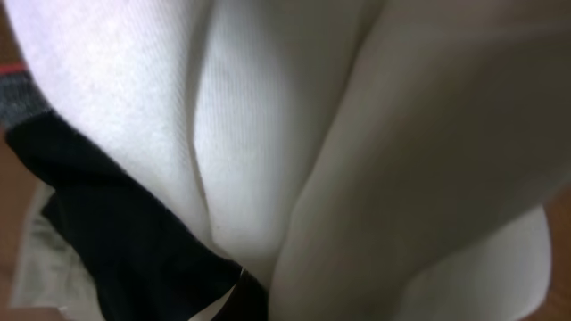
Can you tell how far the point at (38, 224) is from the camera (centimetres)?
about 19.9cm
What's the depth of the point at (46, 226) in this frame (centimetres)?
about 19.8cm
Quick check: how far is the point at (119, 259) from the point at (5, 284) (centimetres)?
about 10.3cm
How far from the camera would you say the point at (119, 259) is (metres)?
about 0.174m
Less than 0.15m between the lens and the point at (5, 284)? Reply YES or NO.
NO
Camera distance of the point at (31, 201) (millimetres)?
about 206mm
